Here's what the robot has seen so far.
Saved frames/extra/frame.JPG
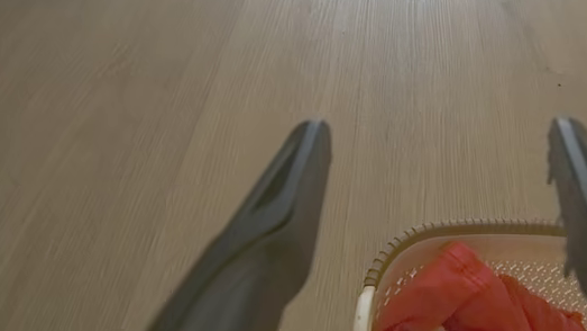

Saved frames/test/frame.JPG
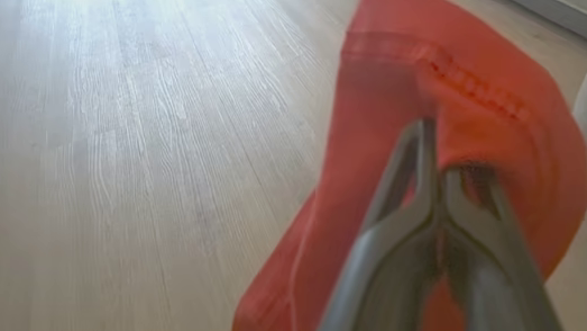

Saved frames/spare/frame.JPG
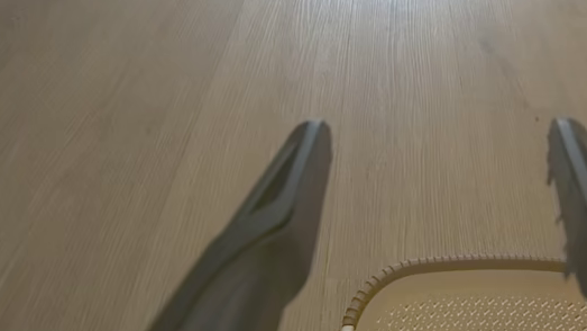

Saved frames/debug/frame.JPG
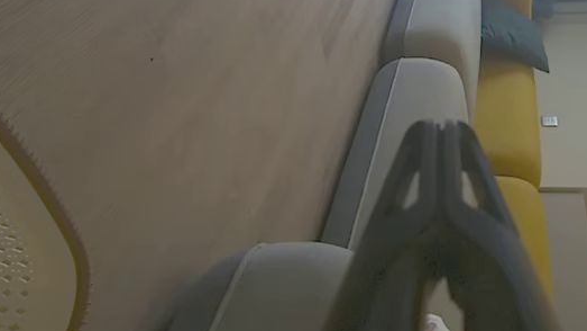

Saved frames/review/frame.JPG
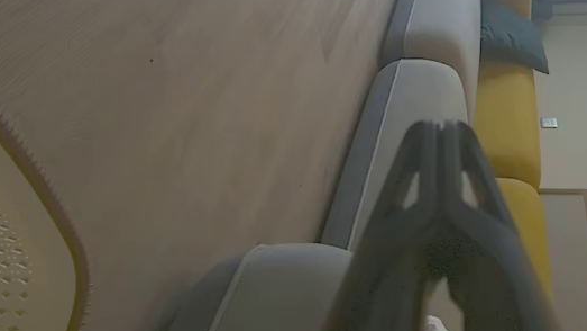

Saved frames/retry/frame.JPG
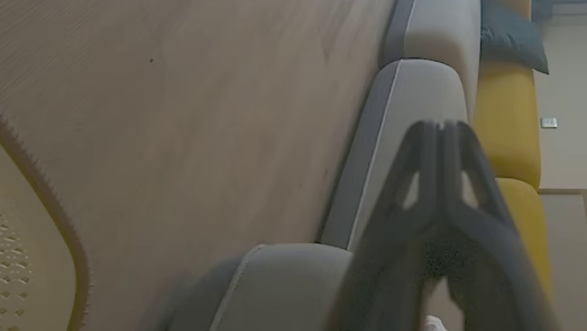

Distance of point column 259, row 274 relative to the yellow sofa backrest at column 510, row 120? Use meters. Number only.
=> 1.822
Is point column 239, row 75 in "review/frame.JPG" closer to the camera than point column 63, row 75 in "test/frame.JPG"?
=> Yes.
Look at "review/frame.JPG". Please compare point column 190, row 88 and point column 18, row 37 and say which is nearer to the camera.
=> point column 18, row 37
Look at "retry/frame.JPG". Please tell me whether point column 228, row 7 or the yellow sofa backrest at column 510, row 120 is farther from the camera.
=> yellow sofa backrest at column 510, row 120
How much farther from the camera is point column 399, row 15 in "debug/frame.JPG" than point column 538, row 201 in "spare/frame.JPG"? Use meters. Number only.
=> 1.464
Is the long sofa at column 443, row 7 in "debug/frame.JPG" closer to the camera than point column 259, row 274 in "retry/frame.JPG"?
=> No.
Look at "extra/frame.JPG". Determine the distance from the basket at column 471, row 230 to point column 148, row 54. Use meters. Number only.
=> 0.526
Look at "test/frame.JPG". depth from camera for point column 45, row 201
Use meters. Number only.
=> 1.188
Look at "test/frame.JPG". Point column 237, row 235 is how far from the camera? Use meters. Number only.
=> 0.999
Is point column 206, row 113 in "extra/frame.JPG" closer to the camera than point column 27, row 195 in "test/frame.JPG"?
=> Yes.
